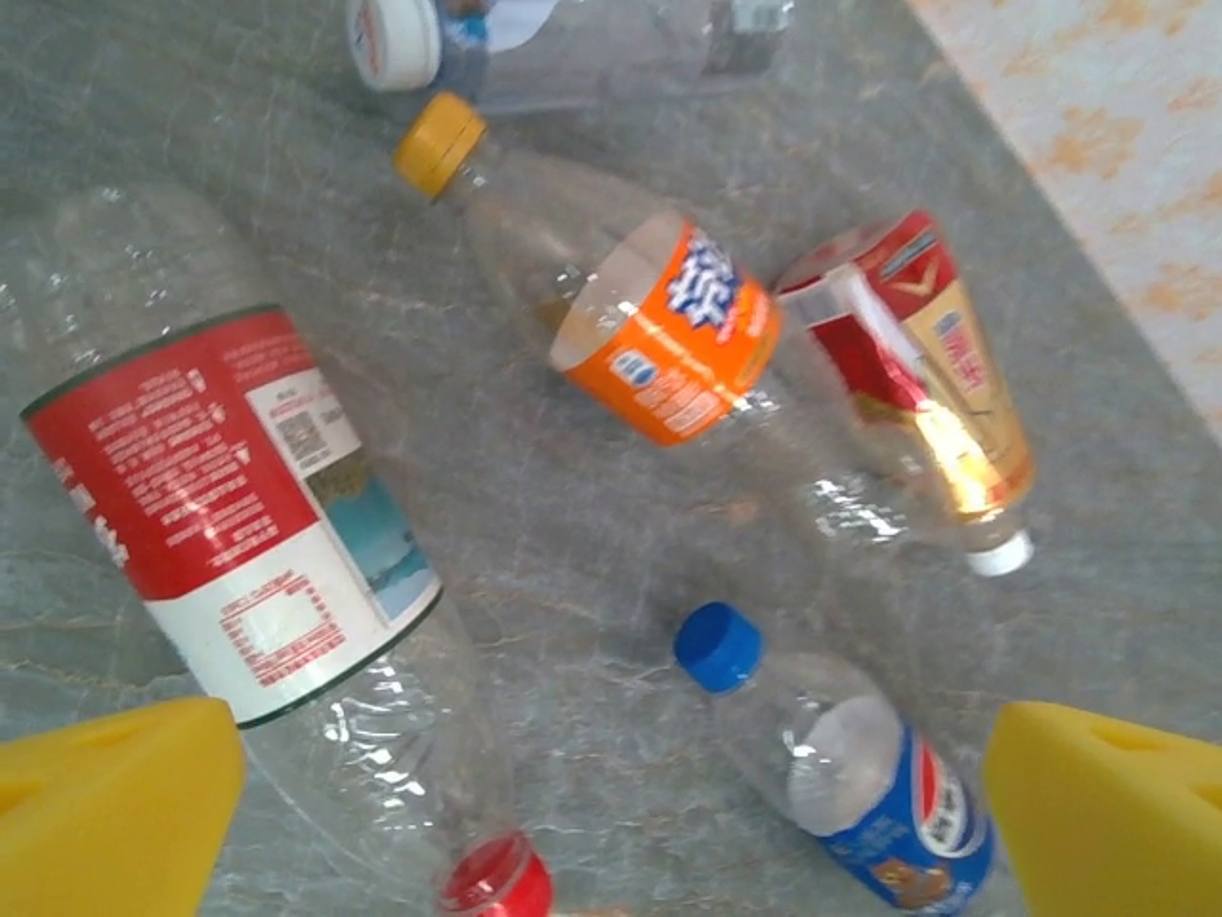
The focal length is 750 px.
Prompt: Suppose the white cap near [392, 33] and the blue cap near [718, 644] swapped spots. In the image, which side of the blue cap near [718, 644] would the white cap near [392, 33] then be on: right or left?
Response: right

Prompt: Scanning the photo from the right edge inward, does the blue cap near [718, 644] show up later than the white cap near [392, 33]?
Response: no

